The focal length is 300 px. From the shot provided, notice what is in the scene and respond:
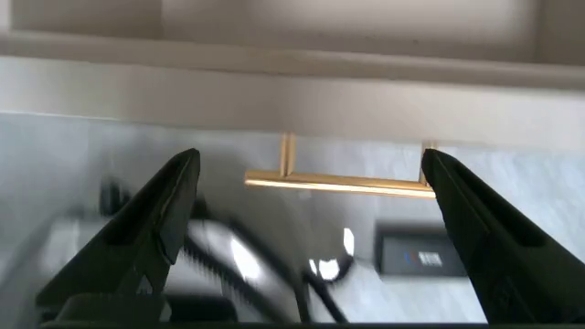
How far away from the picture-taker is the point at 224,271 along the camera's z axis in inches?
16.58

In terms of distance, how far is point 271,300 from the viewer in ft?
1.396

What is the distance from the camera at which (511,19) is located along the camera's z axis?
0.265 meters

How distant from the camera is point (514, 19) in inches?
10.41

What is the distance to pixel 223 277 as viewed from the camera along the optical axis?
421 millimetres

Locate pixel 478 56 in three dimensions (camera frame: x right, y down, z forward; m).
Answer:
(0.171, -0.099, 0.269)

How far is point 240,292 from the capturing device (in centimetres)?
42.0

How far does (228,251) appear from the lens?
429 millimetres

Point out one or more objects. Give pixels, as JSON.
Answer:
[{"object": "handle", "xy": [338, 185]}]

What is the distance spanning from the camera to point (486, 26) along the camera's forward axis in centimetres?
26.8
